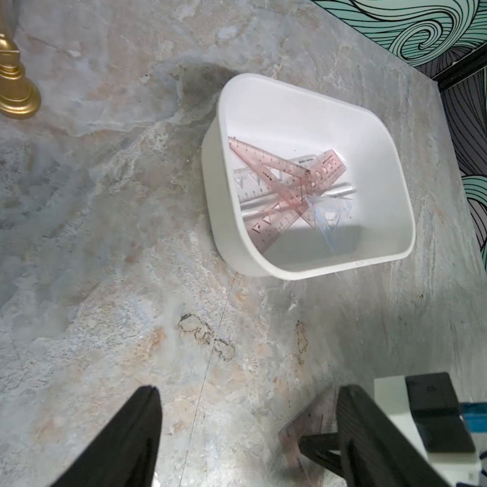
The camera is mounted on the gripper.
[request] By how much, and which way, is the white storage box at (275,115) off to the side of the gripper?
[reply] It comes to 27 millimeters to the right.
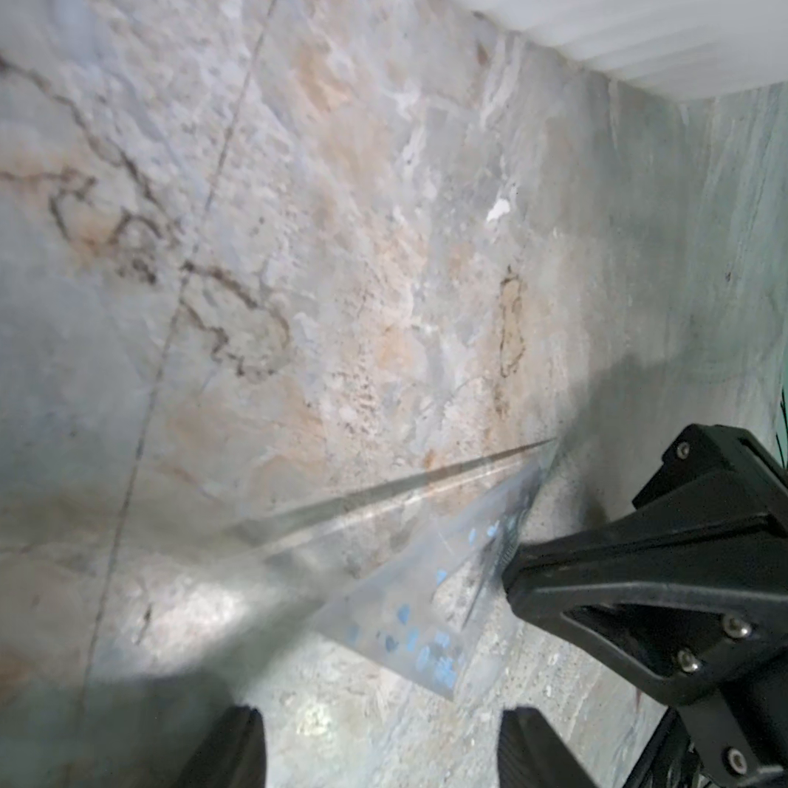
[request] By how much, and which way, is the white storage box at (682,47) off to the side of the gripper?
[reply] It comes to 75 millimeters to the right.
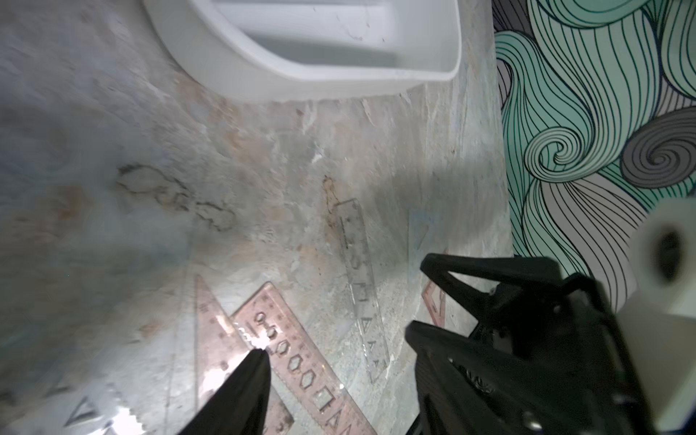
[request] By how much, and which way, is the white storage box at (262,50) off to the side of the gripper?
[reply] It comes to 30 millimeters to the left.
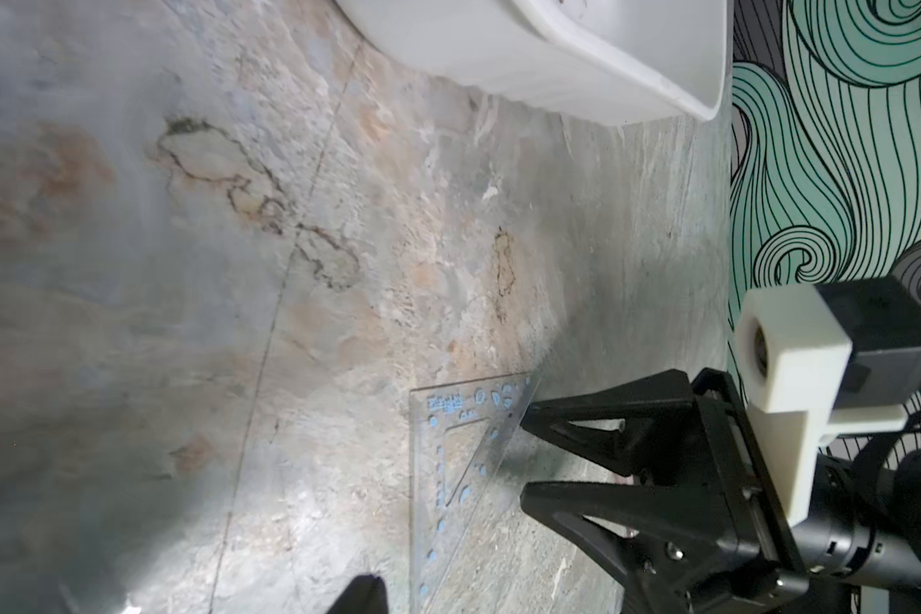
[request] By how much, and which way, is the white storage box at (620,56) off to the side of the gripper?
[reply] It comes to 35 millimeters to the right.
